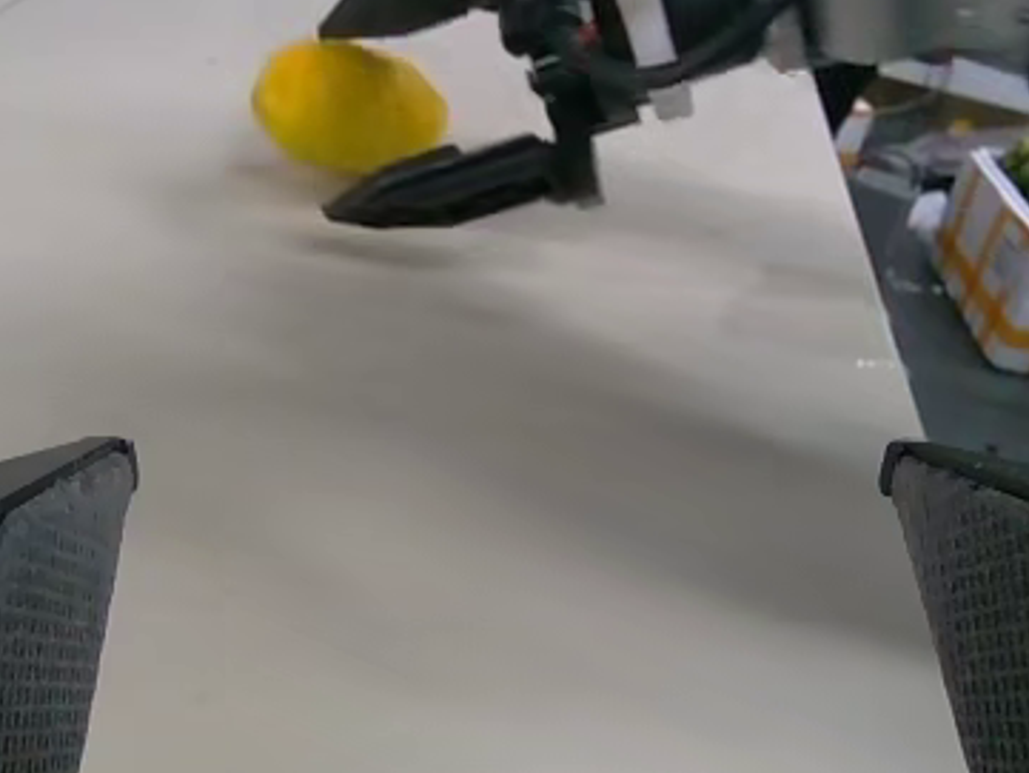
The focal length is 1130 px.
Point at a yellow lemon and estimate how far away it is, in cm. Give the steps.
Pixel: (340, 106)
Edge pixels: (257, 81), (440, 136)
Apparent size = √((440 - 257)² + (136 - 81)²) = 191 px
Real size ≈ 6.6 cm
Distance = focal length × real size / apparent size = 1130 × 6.6 / 191 = 39.0 cm
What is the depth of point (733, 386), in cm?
33.7
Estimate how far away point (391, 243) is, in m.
0.382
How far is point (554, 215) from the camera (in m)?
0.417
